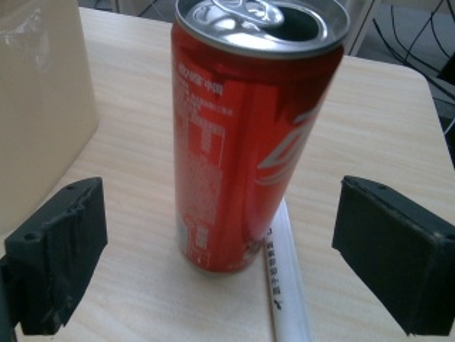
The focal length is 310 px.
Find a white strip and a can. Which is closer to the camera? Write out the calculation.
White strip: at (289, 312), depth ≈ 17.1 cm
Can: at (258, 49), depth ≈ 8.3 cm
Depths: 8.3 < 17.1
Answer: can
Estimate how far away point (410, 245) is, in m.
0.069
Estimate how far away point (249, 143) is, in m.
0.106
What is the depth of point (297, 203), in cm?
23.0
